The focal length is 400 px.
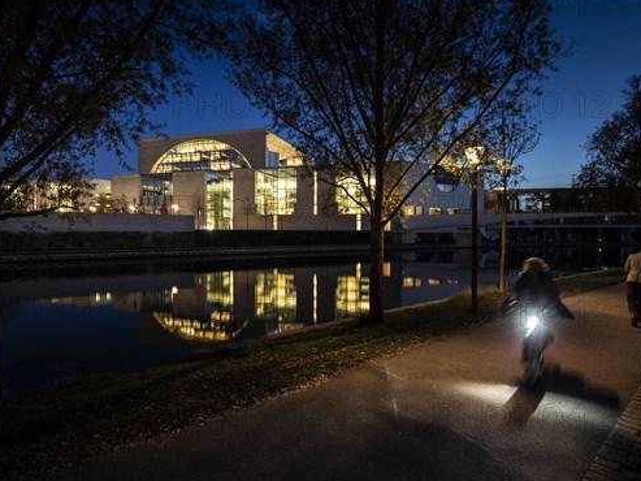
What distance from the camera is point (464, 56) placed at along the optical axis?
958 cm

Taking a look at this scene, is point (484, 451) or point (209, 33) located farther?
point (209, 33)

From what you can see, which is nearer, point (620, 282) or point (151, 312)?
point (151, 312)

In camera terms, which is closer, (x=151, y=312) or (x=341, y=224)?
(x=151, y=312)

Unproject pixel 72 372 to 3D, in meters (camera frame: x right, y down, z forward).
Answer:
(-5.00, 2.66, 7.87)

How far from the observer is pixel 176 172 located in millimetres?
77650

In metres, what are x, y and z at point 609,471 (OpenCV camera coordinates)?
(2.63, 2.11, 3.81)

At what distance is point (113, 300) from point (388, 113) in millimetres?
12422

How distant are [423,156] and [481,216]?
6877 centimetres

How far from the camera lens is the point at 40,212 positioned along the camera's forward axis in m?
5.10

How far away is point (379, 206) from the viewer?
10.2m

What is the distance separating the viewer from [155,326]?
11.9 m

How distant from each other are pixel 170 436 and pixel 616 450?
455 cm

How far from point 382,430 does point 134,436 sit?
268cm

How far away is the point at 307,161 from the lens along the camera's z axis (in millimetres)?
11968

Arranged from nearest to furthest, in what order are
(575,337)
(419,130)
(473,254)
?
(575,337), (419,130), (473,254)

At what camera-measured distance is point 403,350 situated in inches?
304

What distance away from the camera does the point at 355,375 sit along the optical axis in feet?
20.7

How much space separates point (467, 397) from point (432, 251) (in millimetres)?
59998

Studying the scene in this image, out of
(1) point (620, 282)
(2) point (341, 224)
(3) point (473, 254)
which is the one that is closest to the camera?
(3) point (473, 254)

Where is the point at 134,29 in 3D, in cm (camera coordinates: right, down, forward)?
(-264, -300, 564)

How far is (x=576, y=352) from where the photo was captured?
7706mm

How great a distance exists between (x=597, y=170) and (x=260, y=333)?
26156mm
